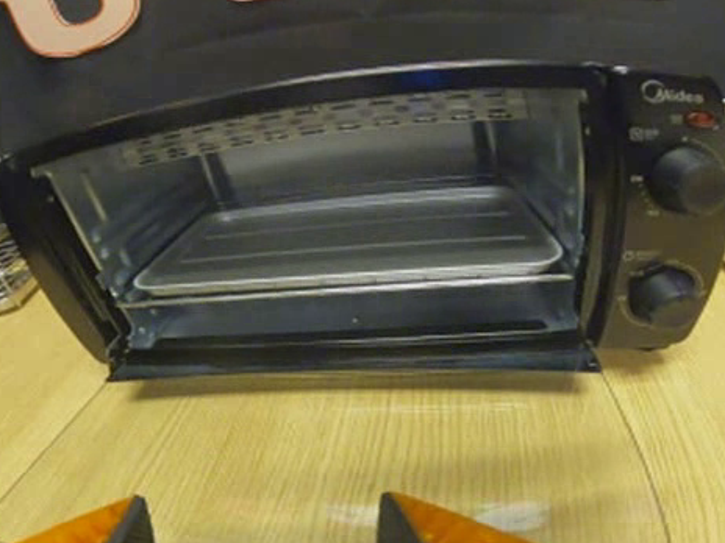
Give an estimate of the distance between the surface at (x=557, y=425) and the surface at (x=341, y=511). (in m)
About 0.115 m.

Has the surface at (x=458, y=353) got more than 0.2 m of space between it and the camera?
Yes.

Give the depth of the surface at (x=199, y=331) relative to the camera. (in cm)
About 29.6 cm.

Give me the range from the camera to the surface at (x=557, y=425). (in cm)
About 23.0 cm.

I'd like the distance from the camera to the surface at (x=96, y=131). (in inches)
About 8.7 in.

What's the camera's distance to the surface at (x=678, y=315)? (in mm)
About 212 mm.

